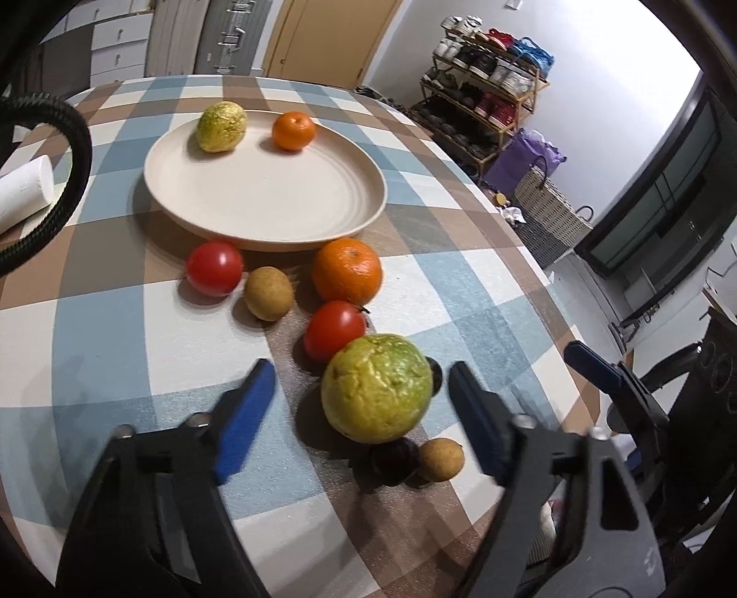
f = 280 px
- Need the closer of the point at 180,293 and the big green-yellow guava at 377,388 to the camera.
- The big green-yellow guava at 377,388.
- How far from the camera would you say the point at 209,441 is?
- Approx. 2.5 inches.
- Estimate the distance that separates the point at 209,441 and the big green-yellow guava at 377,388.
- Approx. 2.7 inches.
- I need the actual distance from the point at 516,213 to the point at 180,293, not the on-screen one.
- Approx. 44.2 inches.
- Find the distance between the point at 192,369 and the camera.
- Approx. 5.2 inches.
